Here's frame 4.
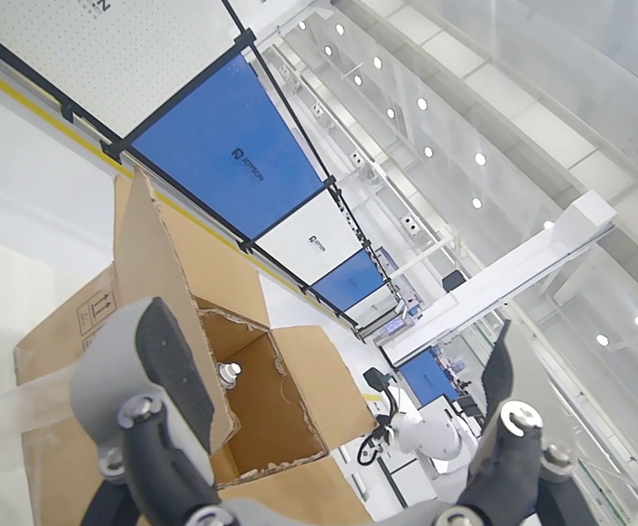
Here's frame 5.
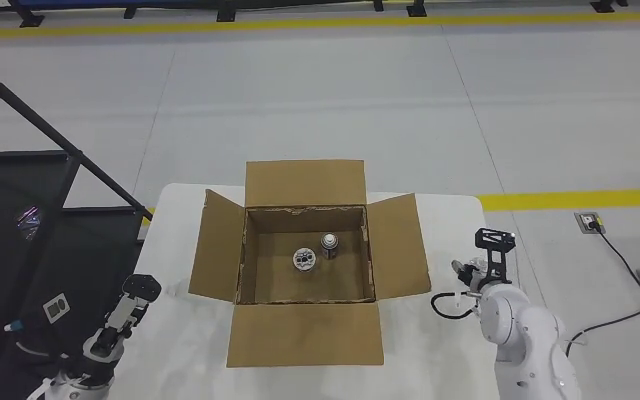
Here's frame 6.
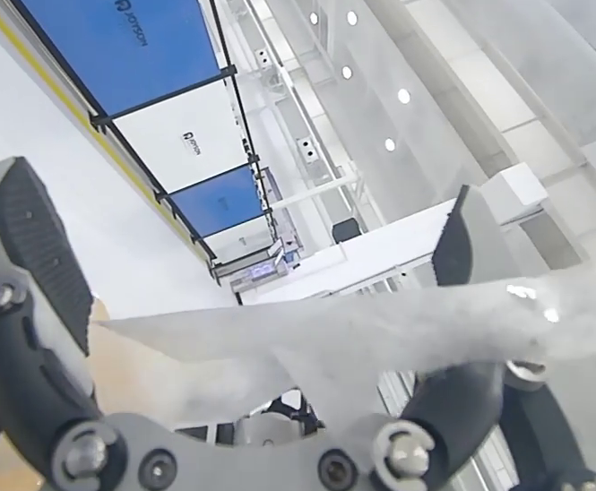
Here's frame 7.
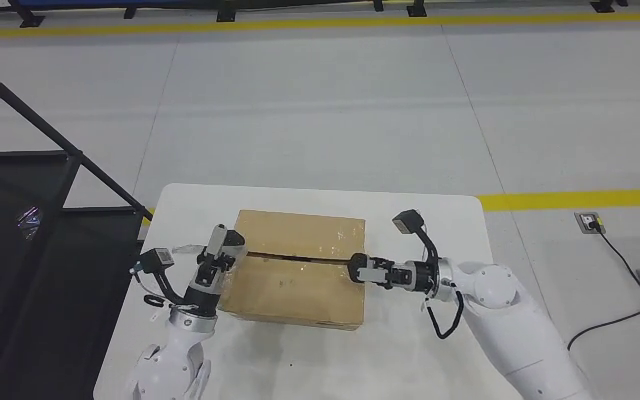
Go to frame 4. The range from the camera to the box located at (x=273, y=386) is 0.6 m.
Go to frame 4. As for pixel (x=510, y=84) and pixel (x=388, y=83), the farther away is pixel (x=388, y=83).
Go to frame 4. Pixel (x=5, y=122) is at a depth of 1.6 m.
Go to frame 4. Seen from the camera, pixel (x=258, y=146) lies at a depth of 2.6 m.
